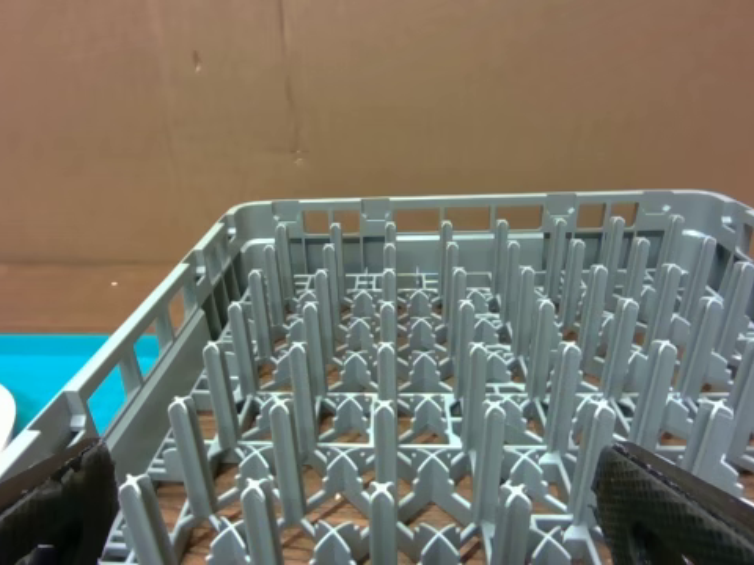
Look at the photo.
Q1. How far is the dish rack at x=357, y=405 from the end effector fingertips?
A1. 10.2 inches.

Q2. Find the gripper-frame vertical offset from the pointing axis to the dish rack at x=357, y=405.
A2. 6.0 inches down.

